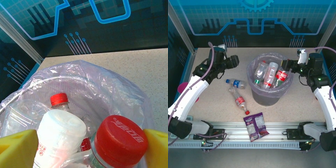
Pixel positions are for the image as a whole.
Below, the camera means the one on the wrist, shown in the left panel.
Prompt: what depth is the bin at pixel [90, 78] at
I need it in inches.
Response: 6.7 inches

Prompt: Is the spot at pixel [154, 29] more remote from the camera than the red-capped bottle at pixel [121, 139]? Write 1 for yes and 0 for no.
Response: 1

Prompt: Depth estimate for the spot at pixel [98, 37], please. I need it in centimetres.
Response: 60.6 centimetres

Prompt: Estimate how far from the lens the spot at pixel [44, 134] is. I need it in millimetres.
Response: 148 millimetres

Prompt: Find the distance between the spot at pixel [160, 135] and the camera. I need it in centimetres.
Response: 7.8 centimetres

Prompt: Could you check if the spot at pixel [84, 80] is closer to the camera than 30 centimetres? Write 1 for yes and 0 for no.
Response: 1

